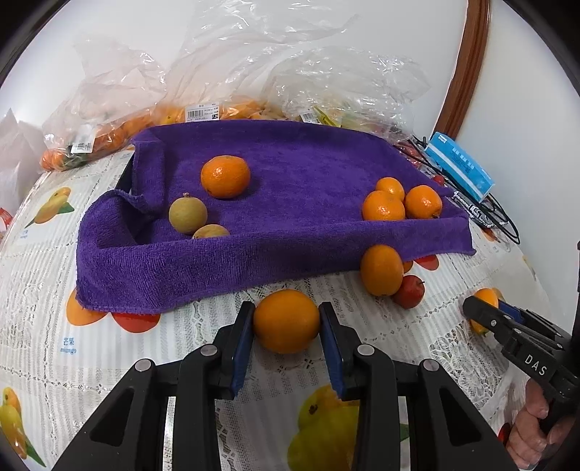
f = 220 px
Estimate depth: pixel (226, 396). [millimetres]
65 millimetres.
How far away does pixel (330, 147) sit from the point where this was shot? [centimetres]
28.9 centimetres.
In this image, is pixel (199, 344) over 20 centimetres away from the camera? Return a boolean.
False
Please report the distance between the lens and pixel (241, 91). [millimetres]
263 millimetres.
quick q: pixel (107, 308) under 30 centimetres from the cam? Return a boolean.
True
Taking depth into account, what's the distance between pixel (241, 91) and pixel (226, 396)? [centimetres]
35.2 centimetres.
